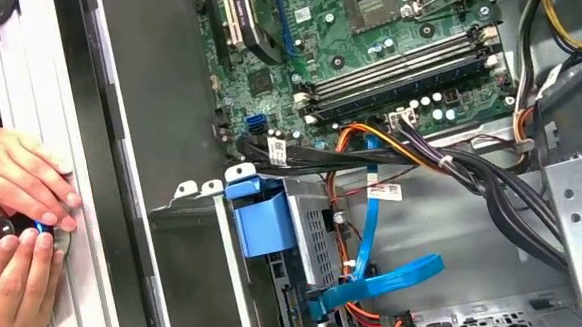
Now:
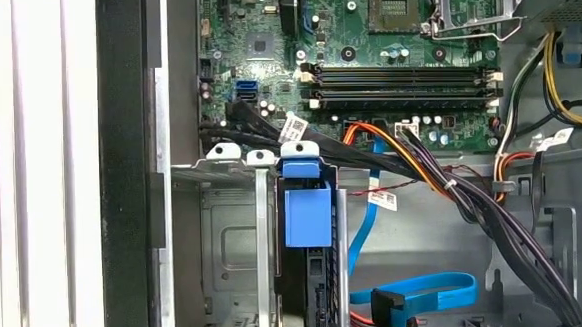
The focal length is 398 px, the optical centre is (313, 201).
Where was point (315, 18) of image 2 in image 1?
[297, 42]
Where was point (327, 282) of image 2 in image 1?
[291, 282]
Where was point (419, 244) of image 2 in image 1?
[460, 225]
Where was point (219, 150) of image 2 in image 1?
[182, 188]
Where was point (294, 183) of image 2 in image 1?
[245, 201]
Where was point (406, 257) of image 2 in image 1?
[447, 243]
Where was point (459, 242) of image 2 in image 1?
hidden
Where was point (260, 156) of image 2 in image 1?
[212, 186]
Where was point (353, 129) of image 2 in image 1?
[346, 132]
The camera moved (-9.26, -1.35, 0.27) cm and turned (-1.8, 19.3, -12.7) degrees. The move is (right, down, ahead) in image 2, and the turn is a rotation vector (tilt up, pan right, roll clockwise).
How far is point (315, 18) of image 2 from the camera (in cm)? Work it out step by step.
Match in image 1: (297, 42)
Lens distortion: small
With the camera's turn undone = (297, 42) rotated by (1.8, -19.3, 12.7) degrees = (196, 2)
Disparity in x = 196 - 315 = -119 px
Pixels from centre = 196 - 313 = -117 px
Depth = (focal length · move right - pixels from centre · move ahead) / disparity = (398 · (-9.26) - (-117) · 0.27) / (-119) = (-3685.48 - (-31.59)) / (-119) = -3653.89 / (-119) = 30.7 cm
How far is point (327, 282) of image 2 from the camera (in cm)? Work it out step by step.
Match in image 1: (291, 282)
Lens distortion: small
With the camera's turn undone = (291, 282) rotated by (1.8, -19.3, 12.7) degrees = (132, 252)
Disparity in x = 132 - 327 = -195 px
Pixels from centre = 132 - 313 = -181 px
Depth = (focal length · move right - pixels from centre · move ahead) / disparity = (398 · (-9.26) - (-181) · 0.27) / (-195) = (-3685.48 - (-48.87)) / (-195) = -3636.61 / (-195) = 18.6 cm
